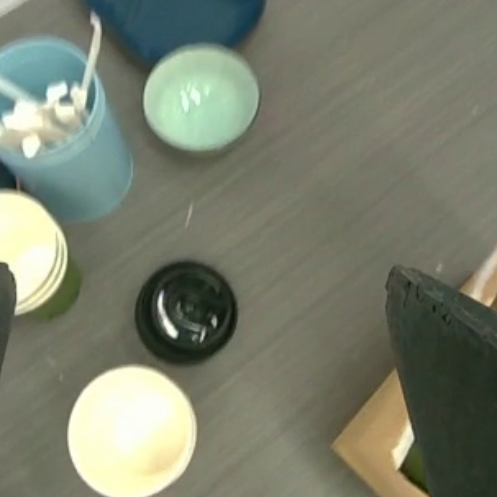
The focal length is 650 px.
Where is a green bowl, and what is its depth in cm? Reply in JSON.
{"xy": [202, 92], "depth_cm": 64.4}
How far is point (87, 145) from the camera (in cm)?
51.7
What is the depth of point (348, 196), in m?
0.63
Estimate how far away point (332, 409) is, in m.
0.56
